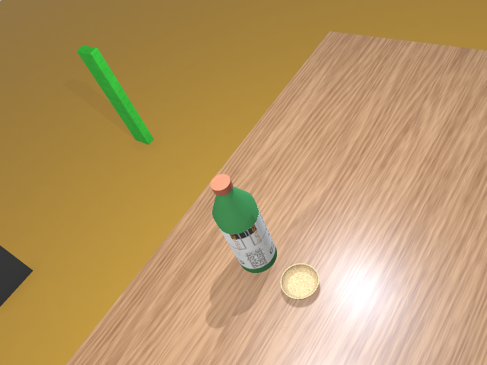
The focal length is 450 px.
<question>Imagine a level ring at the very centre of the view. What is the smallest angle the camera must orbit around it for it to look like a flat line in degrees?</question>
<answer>47 degrees.</answer>
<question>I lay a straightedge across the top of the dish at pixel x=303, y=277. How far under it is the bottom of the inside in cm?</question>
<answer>1.2 cm.</answer>
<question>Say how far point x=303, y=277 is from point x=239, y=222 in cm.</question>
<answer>16.2 cm.</answer>
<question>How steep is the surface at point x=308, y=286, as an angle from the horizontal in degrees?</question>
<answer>1 degree.</answer>
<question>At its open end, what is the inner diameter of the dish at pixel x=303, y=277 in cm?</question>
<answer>6.0 cm.</answer>
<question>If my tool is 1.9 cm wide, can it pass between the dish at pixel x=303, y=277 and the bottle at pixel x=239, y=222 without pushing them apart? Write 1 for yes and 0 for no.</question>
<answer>1</answer>
